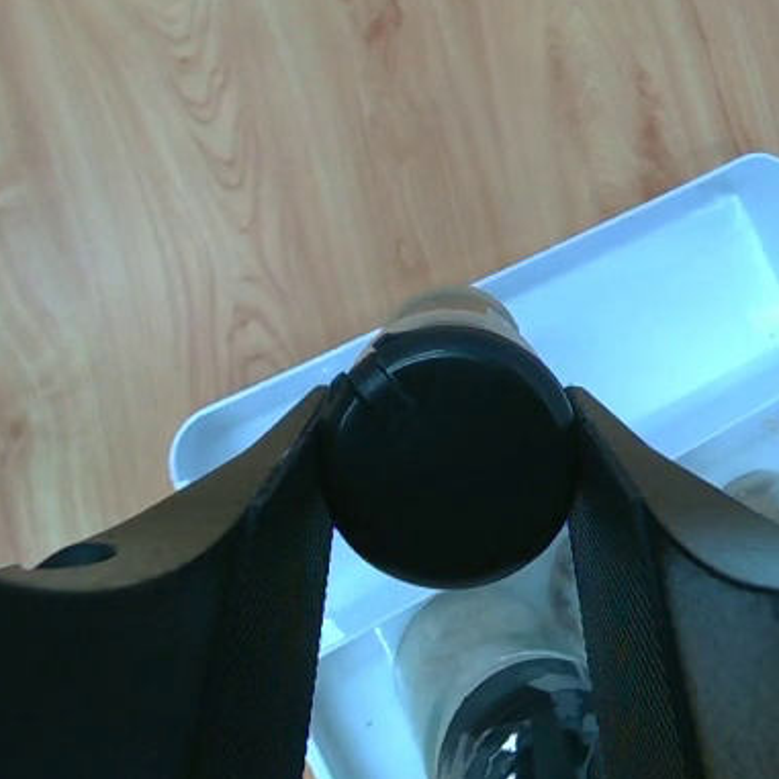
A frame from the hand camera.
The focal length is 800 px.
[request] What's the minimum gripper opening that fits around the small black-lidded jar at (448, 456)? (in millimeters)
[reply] 39
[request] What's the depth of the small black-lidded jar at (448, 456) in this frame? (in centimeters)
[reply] 11.7
